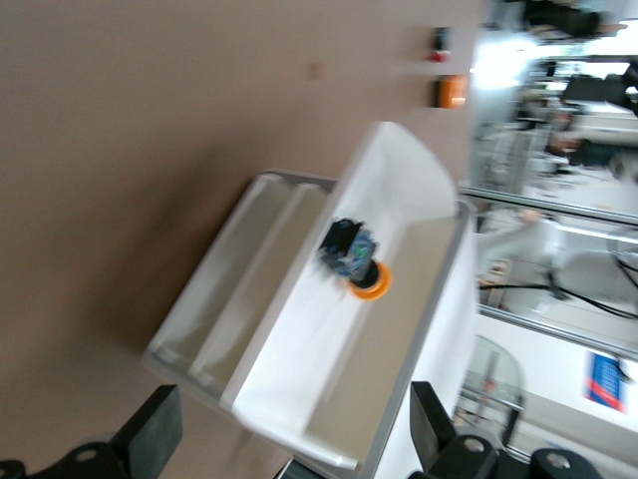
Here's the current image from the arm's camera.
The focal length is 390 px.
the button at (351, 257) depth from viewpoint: 12 inches.
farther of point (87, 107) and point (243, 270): Point (243, 270).
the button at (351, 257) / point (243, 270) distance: 7 inches.
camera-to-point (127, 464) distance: 4 inches.
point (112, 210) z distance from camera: 14 inches.
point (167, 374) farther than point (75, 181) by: 3 inches.
